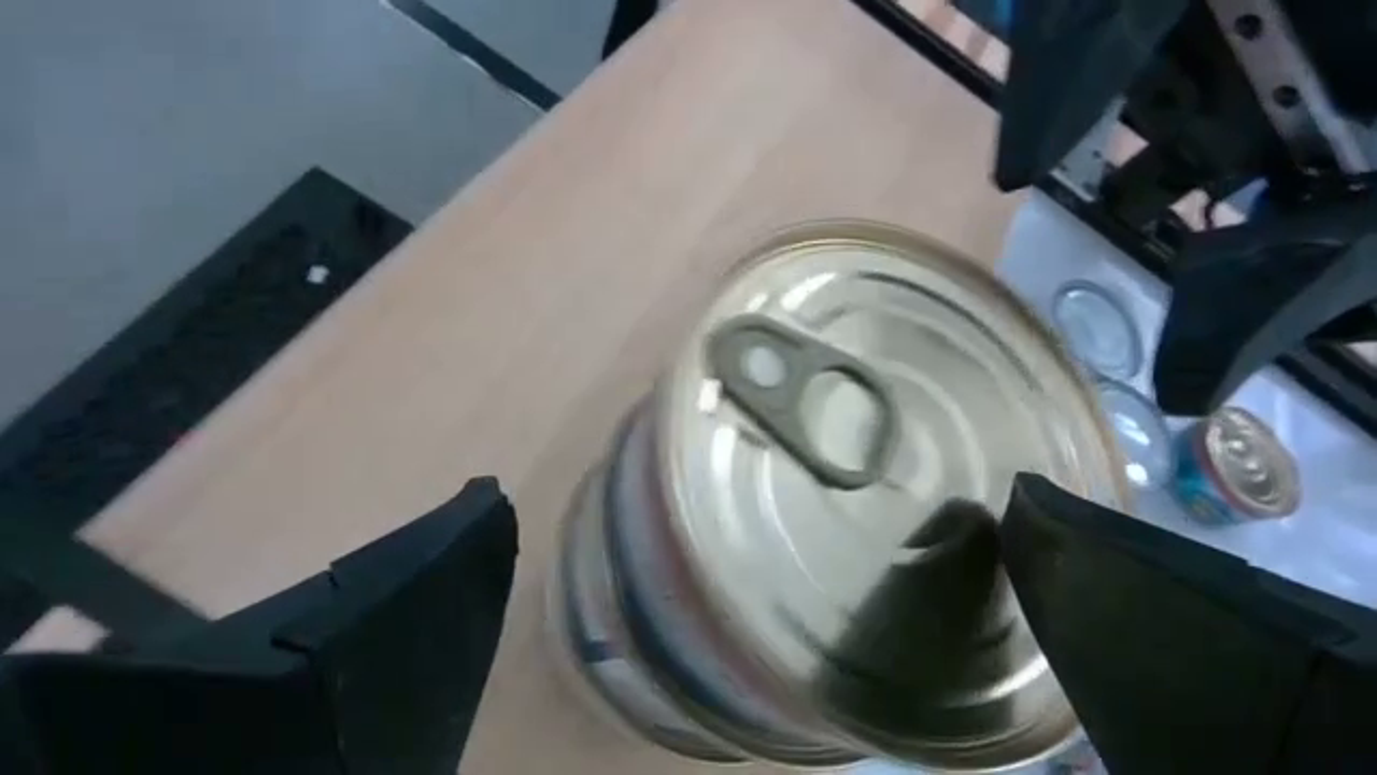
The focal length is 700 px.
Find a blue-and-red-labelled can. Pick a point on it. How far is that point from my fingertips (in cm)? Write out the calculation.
Where the fingertips would meet: pixel (759, 516), depth ≈ 11.0 cm
Blue-and-red-labelled can: pixel (1236, 487), depth ≈ 48.5 cm
Forward = object depth − fingertip depth = 48.5 − 11.0 = 37.5 cm
Right of the fingertips ≈ 37.1 cm
Down from the fingertips ≈ 4.7 cm
Distance = √(forward² + right² + down²) = √(37.5² + 37.1² + 4.7²) = 53.0 cm
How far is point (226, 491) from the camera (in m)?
0.167
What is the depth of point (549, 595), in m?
0.183
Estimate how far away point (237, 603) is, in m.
0.159
